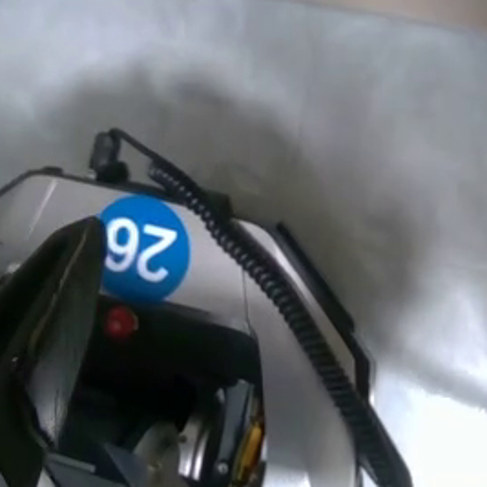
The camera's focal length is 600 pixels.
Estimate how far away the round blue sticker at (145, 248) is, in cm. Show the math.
Real size ≈ 9.7 cm
Opposite edges: (144, 195), (146, 301)
Apparent size = sqrt((146 - 144)^2 + (301 - 195)^2) = 106 px
Distance from the camera = focal length * real size / apparent size = 600 * 9.7 / 106 = 54.9 cm
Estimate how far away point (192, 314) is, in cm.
54.2
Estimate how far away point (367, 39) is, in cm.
73.6
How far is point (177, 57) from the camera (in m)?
0.771
